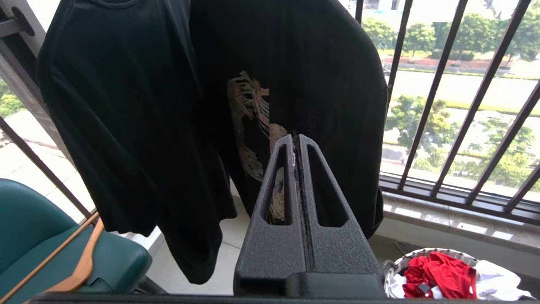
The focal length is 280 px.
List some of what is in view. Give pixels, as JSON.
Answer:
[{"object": "teal chair", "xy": [50, 244]}, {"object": "round laundry basket", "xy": [394, 263]}, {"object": "red garment", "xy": [441, 275]}, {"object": "black printed T-shirt", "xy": [211, 105]}]

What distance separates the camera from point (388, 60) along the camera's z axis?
93.0 centimetres
